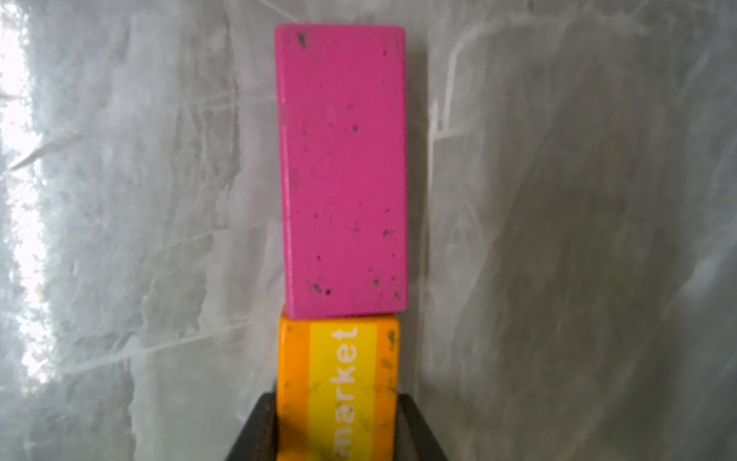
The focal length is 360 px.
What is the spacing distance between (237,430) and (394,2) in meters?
0.11

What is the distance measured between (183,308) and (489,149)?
90 millimetres

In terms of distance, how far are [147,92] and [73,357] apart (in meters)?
0.06

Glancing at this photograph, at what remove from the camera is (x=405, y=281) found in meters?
0.09

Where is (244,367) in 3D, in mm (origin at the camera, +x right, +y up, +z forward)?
(-33, -33, 96)

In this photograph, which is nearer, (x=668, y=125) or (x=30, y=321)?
(x=30, y=321)

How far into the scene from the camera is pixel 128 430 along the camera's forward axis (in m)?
0.09

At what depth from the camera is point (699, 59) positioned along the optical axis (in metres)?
0.11

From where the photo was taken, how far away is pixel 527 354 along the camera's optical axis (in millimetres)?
115

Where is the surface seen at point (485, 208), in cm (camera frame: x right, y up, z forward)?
(3.2, 0.6, 10.5)

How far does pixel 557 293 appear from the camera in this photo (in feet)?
0.38

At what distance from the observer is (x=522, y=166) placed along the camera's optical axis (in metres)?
0.11

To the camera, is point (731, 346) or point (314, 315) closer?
point (314, 315)

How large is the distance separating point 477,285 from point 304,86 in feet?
0.23

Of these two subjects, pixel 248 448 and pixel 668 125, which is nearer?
pixel 248 448

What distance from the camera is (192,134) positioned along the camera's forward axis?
0.277ft

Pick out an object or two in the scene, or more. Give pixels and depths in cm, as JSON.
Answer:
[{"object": "grey marble table", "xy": [45, 278], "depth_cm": 8.1}, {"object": "flat orange yellow-striped block", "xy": [337, 362], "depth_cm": 8.4}, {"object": "magenta block", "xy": [344, 171], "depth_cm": 7.9}]

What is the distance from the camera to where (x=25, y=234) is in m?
0.08
